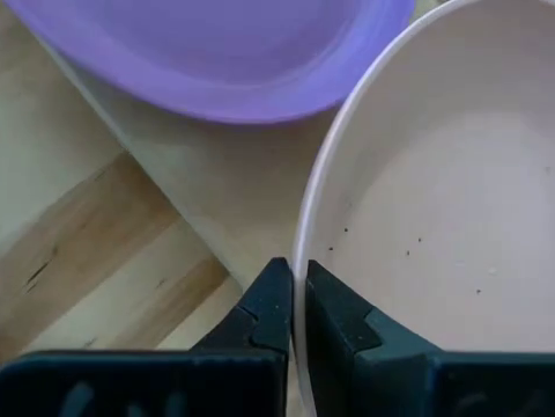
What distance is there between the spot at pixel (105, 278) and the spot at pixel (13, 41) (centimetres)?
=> 11
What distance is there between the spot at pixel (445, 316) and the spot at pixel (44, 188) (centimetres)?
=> 18
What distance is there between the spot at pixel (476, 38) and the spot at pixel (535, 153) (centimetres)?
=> 6
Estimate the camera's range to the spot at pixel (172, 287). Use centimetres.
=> 19
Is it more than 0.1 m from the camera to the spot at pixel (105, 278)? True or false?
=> True.
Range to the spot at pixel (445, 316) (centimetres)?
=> 15
